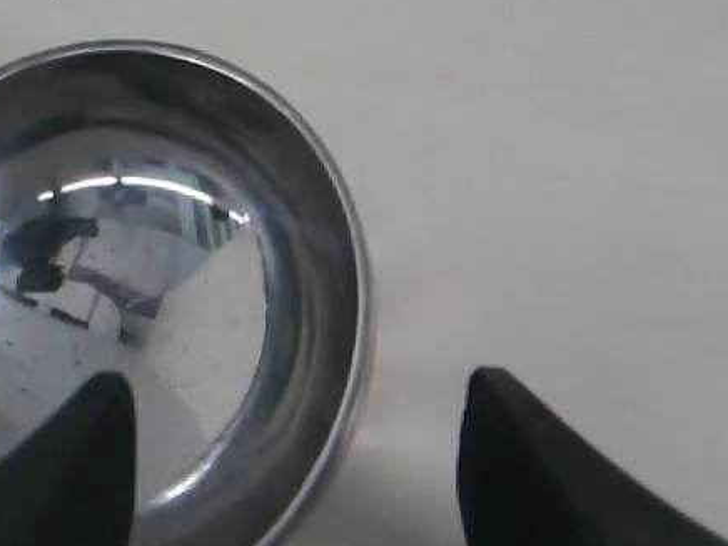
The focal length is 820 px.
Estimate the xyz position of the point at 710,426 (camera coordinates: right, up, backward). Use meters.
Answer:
(0.087, -0.038, -0.222)

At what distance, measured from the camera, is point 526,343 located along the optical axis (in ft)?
0.767

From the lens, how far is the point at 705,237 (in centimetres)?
23.6

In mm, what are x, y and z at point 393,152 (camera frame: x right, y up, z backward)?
(9, 37, -254)

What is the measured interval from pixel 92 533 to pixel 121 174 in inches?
6.68

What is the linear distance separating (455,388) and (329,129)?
0.162 meters

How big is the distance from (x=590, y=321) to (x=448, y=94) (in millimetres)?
81

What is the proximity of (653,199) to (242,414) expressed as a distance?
131mm

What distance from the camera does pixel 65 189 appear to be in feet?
0.788

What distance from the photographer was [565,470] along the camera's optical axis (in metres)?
0.093

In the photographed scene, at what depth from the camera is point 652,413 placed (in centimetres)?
22.5

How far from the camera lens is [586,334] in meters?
0.232

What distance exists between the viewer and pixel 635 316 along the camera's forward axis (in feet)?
0.761

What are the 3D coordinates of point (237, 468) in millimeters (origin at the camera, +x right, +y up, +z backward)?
(-35, -53, -229)

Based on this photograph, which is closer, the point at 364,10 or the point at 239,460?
the point at 239,460

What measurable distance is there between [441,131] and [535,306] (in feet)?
0.200

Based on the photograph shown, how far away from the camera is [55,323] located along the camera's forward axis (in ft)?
0.798

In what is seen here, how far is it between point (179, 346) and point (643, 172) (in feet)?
0.474

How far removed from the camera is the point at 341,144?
258 millimetres
